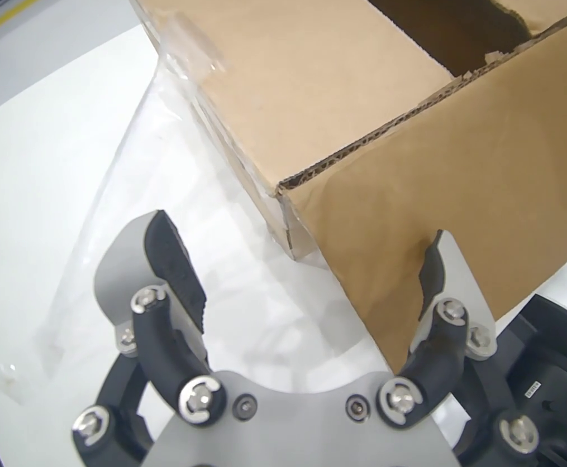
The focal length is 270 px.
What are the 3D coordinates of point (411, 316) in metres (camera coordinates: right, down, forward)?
(0.063, 0.041, 0.129)

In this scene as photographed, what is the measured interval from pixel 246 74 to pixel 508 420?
0.17m

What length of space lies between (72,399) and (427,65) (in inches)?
15.01

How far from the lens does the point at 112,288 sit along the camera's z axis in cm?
8.1

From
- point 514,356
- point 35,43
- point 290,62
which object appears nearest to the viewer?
point 290,62

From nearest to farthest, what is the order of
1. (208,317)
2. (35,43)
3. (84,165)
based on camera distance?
1. (208,317)
2. (84,165)
3. (35,43)

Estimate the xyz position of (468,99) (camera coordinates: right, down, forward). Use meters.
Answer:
(0.085, -0.062, 0.112)

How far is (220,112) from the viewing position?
12.9 cm

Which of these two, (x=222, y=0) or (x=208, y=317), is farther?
(x=208, y=317)

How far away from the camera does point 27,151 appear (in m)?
0.33

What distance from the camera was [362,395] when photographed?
0.06 m

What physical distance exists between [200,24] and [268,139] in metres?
0.09

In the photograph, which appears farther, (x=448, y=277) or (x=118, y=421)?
(x=448, y=277)

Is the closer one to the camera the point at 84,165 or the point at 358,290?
the point at 358,290

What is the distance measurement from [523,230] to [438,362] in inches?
4.52

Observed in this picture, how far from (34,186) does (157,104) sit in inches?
6.82

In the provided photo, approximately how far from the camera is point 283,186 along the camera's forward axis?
115mm

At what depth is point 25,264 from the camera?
0.29 m

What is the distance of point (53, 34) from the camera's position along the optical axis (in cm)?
133.1

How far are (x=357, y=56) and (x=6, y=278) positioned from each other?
1.296 ft

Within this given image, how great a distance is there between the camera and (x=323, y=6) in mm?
146

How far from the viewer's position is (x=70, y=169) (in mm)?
316

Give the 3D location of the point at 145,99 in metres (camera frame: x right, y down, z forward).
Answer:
(-0.177, -0.171, 0.337)
